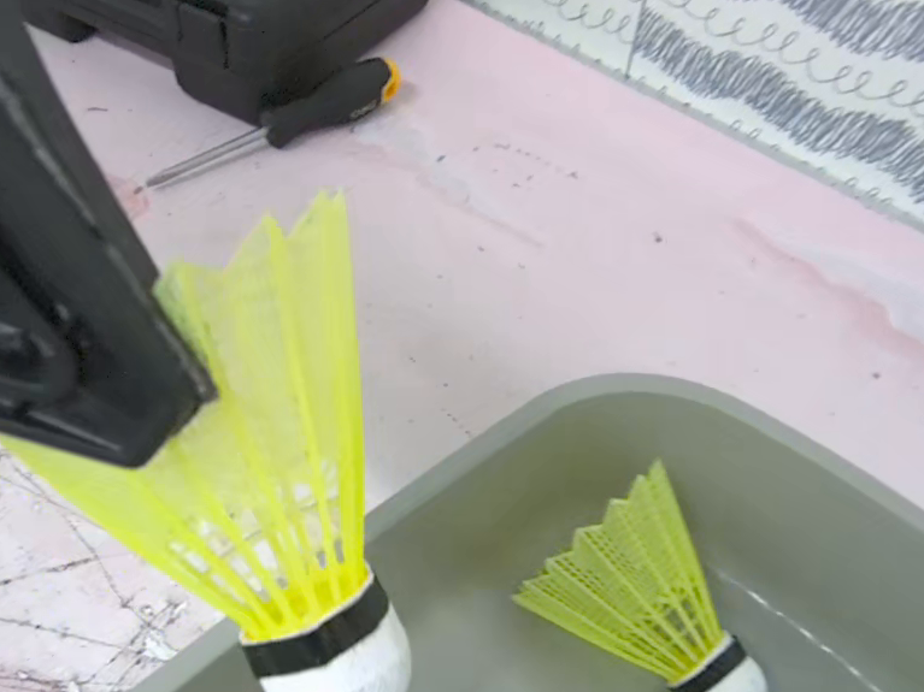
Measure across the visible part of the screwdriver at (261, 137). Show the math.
Actual size ≈ 14.2 cm
Endpoints: (175, 181), (397, 70)
Size in the image = √((397 - 175)² + (181 - 70)²) = 248 px
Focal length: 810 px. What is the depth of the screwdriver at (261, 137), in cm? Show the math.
Distance = focal length · actual size / size in the image = 810 · 14.2 / 248 = 46.4 cm
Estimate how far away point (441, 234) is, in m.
0.42
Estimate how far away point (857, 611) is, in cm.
27.0
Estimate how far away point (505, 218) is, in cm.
42.9
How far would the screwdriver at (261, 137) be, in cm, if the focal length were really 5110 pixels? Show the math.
Distance = focal length · actual size / size in the image = 5110 · 14.2 / 248 = 292.6 cm
